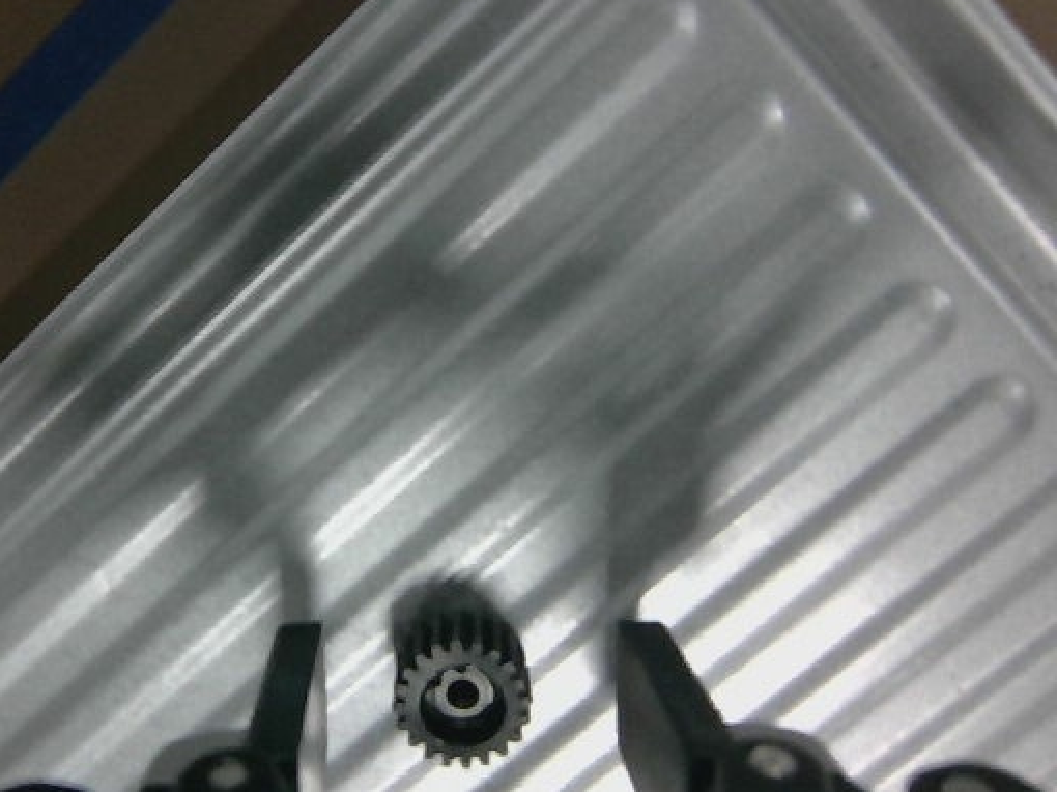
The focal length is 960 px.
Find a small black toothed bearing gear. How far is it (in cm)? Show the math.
Pixel: (461, 689)
Endpoints: (462, 583), (462, 761)
Apparent span = 761 - 583 = 178 px
Physical span: about 2.7 cm
Depth = focal length * physical span / apparent span = 960 * 2.7 / 178 = 14.6 cm
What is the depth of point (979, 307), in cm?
15.0
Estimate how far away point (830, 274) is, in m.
0.150
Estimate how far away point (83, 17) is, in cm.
15.0
